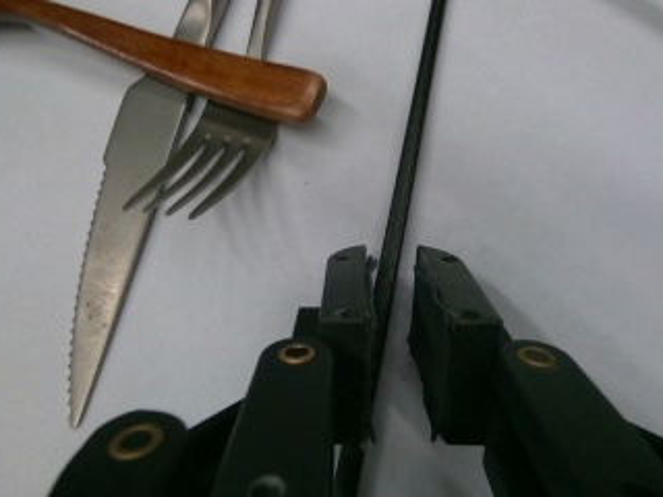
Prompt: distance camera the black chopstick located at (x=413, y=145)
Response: about 0.124 m

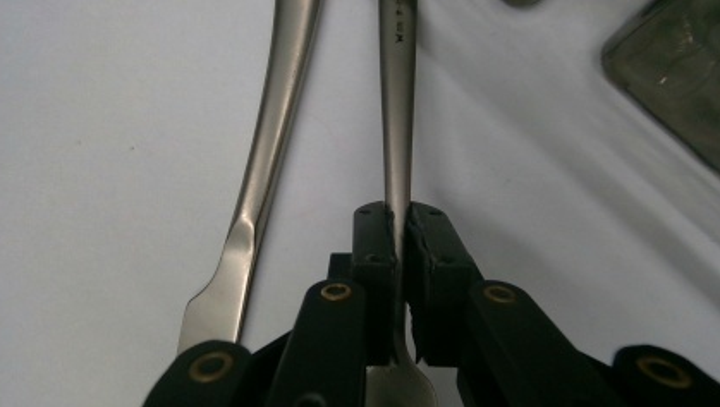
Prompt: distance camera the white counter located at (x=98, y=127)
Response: about 0.140 m

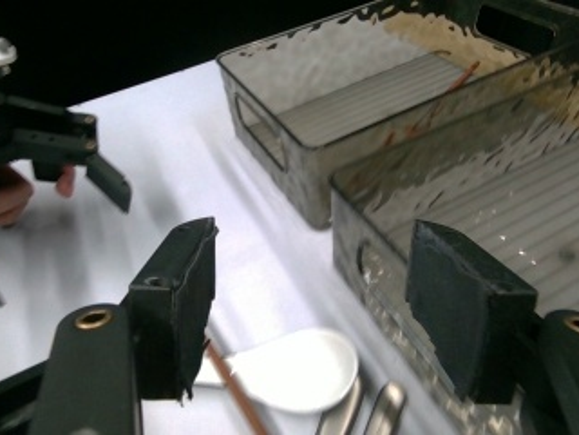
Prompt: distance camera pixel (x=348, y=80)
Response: about 0.405 m

